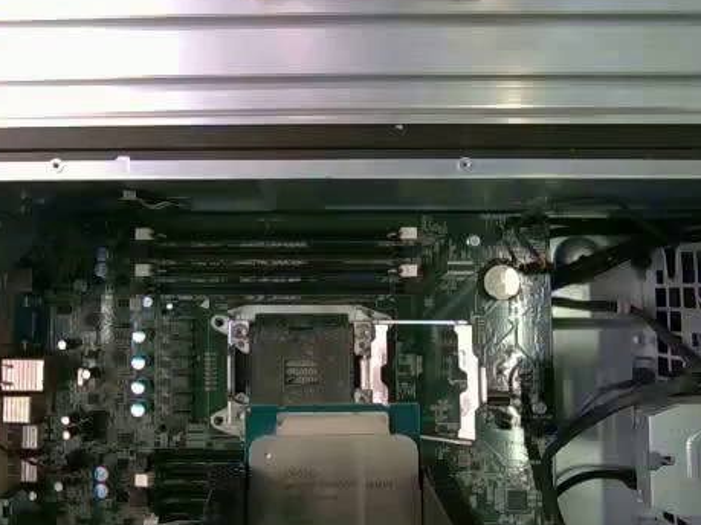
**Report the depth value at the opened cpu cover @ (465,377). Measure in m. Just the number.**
0.349

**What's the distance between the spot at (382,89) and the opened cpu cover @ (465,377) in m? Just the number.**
0.179

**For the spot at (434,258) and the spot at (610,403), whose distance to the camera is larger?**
spot at (434,258)

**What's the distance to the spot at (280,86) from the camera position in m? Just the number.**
0.372

